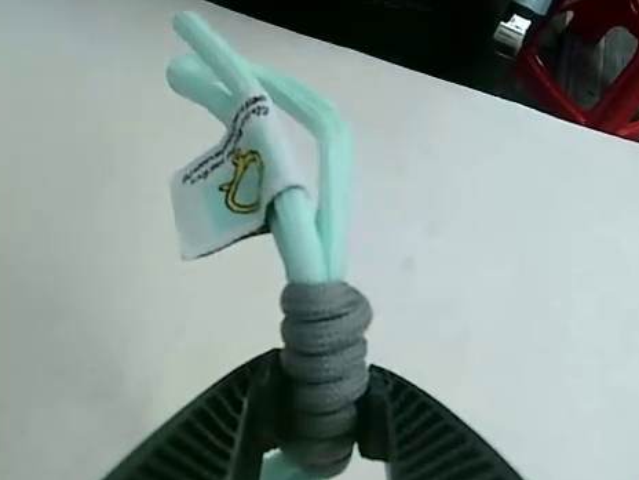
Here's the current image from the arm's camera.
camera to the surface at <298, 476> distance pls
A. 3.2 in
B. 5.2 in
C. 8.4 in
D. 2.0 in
B
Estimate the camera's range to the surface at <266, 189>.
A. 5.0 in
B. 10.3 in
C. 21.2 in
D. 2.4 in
A
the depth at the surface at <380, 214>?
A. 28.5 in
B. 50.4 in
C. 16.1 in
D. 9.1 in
C
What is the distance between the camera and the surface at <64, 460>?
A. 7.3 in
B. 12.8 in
B
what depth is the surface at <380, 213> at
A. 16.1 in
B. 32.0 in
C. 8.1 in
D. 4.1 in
A
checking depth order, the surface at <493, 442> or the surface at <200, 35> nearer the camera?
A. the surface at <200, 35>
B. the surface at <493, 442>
A
